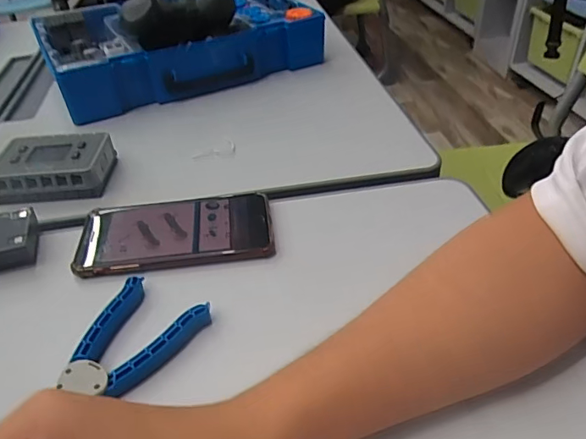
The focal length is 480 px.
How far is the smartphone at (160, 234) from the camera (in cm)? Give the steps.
Edges: (78, 245), (272, 223)
True span across the view: about 16.7 cm
Apparent span = sqrt((272 - 78)^2 + (245 - 223)^2) = 195 px
Distance = focal length * true span / apparent span = 480 * 16.7 / 195 = 41.1 cm
